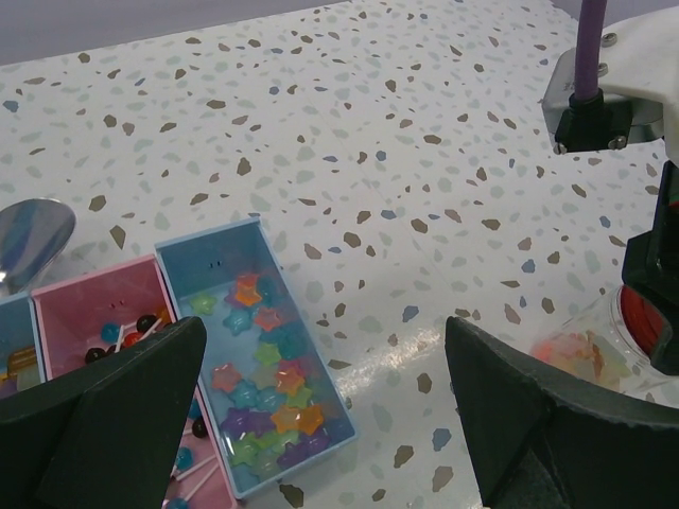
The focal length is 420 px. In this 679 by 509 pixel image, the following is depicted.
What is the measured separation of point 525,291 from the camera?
0.39 m

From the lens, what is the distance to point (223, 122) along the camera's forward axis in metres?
0.46

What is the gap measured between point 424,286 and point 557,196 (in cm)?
20.6

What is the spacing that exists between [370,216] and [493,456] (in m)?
0.33

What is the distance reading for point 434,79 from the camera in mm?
545

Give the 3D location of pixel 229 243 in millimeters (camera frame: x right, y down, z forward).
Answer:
(-87, -11, 308)

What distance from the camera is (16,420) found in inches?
2.35

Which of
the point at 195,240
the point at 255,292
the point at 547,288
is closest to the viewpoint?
the point at 195,240

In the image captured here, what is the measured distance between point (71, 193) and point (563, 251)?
1.586 ft

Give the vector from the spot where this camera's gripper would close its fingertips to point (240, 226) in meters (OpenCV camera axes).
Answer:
(-0.068, -0.047, 0.150)

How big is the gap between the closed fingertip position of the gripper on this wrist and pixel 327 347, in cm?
19.4

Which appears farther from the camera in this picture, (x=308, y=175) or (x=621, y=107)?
(x=308, y=175)

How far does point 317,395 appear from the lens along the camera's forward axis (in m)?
0.29

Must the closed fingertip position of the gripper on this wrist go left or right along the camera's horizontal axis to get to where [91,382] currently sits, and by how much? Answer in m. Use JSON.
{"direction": "left", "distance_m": 0.044}

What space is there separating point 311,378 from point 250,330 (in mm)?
69

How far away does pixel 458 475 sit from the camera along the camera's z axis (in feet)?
0.97

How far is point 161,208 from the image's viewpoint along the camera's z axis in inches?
15.27

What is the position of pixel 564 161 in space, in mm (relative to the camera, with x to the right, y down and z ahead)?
(261, -115, 490)

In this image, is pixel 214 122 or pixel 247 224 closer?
pixel 247 224

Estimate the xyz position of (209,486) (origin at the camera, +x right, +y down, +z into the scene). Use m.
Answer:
(-0.091, 0.151, 0.272)

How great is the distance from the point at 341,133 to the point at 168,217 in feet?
0.69

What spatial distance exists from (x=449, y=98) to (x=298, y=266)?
12.44 inches

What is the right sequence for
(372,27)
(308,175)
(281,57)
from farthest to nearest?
1. (372,27)
2. (281,57)
3. (308,175)

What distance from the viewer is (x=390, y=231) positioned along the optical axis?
1.327ft

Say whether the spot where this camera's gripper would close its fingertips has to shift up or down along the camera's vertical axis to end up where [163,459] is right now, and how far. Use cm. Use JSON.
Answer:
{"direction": "down", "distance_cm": 3.1}

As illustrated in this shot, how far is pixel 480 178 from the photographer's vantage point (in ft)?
1.50

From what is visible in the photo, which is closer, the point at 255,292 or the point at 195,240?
the point at 195,240
